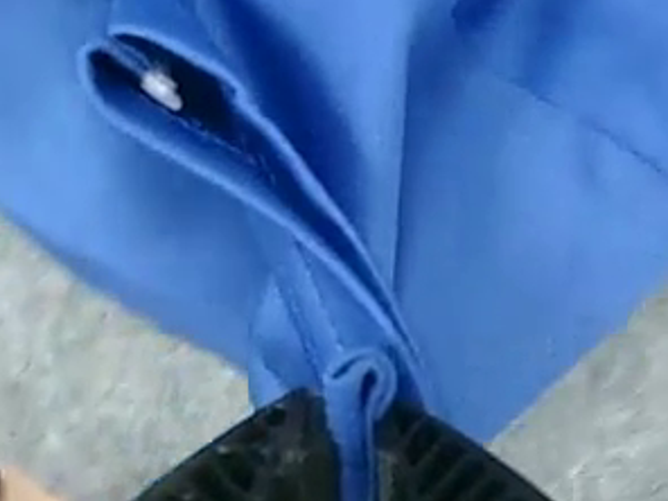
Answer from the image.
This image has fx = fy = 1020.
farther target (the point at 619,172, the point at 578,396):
the point at 578,396
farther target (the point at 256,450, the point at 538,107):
the point at 538,107
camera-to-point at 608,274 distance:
19.2 centimetres
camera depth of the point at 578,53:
18.5 centimetres
